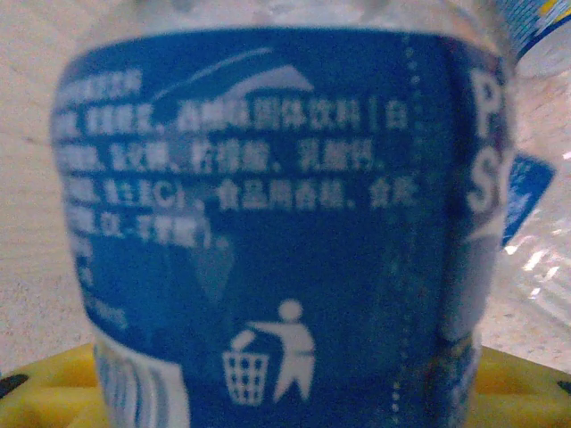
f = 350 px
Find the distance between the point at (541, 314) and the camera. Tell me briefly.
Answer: 0.184 metres or so.
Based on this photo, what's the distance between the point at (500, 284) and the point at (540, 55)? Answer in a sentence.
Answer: It's about 0.121 metres.
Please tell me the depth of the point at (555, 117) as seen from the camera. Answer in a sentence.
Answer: The depth is 0.188 metres.
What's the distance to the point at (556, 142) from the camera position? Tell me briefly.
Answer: Looks like 0.187 metres.
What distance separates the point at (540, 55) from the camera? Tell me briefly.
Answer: Close to 0.172 metres.
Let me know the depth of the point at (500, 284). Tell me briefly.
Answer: Roughly 0.193 metres.
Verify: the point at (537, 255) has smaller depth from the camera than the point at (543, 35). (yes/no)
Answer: No.
